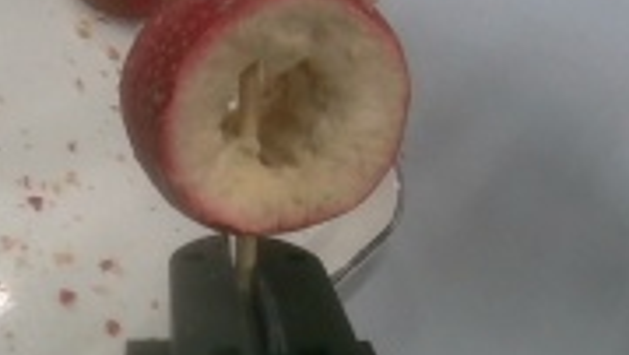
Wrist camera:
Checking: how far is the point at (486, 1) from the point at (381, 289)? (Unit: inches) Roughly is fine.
7 inches.
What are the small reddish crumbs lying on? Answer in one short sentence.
The crumbs are on a white surface that looks like a tray or plate.
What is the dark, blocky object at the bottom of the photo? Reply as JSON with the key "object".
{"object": "gripper"}
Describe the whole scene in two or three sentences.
A red, hollowed-out fruit with a pale inside is on a thin stick, just above a dark gripper at the bottom of the view. Behind it is a white surface scattered with reddish crumbs, with part of another red object at the top edge. The right side of the view is a plain grey surface.
